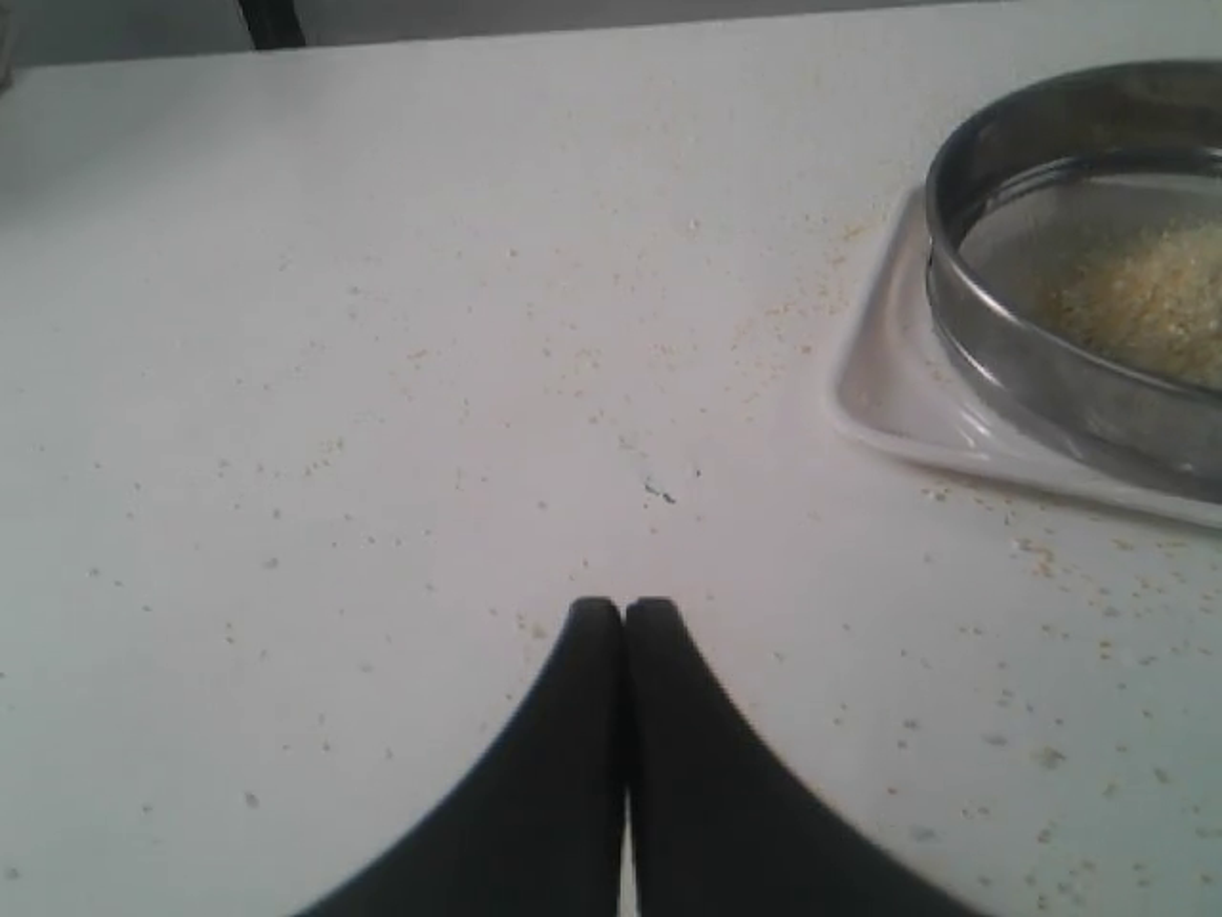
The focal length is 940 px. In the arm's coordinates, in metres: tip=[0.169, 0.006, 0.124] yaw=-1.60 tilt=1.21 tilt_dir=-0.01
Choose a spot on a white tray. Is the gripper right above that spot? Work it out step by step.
White tray: at (898, 396)
Spot straight below the gripper: below the picture
Gap right in the picture ≈ 0.102 m
Gap up in the picture ≈ 0.203 m
Picture right, in the arm's axes = (cos(yaw), sin(yaw)) = (cos(-1.60), sin(-1.60)) = (-0.029, -1.000)
Picture up, in the arm's axes = (-sin(yaw), cos(yaw)) = (1.000, -0.029)
Move = gap right × picture right + gap up × picture up = 0.102 × (-0.029, -1.000) + 0.203 × (1.000, -0.029) = (0.200, -0.108) m
New position = tip + move = (0.169, 0.006) + (0.200, -0.108) = (0.369, -0.102) m
Length of the move = √(0.200² + (-0.108)²) = 0.227 m
Lined up (within 0.02 m)? 0.227 ≥ 0.02, so no
